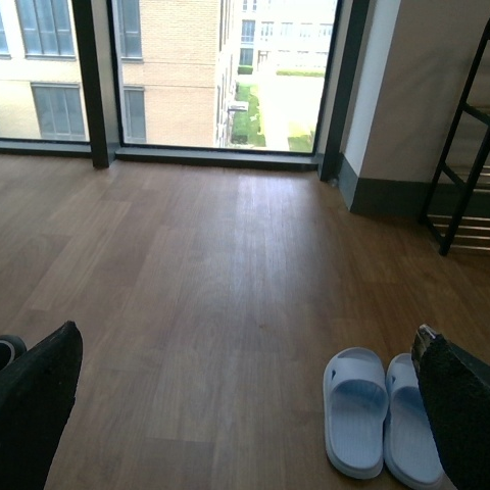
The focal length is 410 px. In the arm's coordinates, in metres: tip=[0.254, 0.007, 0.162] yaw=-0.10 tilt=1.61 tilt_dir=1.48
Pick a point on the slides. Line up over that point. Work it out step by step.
Slides: at (358, 410)
Spot straight below the gripper: (243, 337)
Offset right in the image ≈ 0.010 m
Offset up in the image ≈ -0.045 m
Image right, in the arm's axes = (cos(yaw), sin(yaw)) = (cos(-0.10), sin(-0.10)) = (0.995, -0.100)
Image up, in the arm's axes = (-sin(yaw), cos(yaw)) = (0.100, 0.995)
Move = offset right × image right + offset up × image up = 0.010 × (0.995, -0.100) + (-0.045) × (0.100, 0.995) = (0.005, -0.046) m
Target = tip + move = (0.254, 0.007) + (0.005, -0.046) = (0.259, -0.039) m
Length of the move = √(0.005² + (-0.046)²) = 0.046 m
Already lined up (within 0.02 m)? 0.046 ≥ 0.02, so no
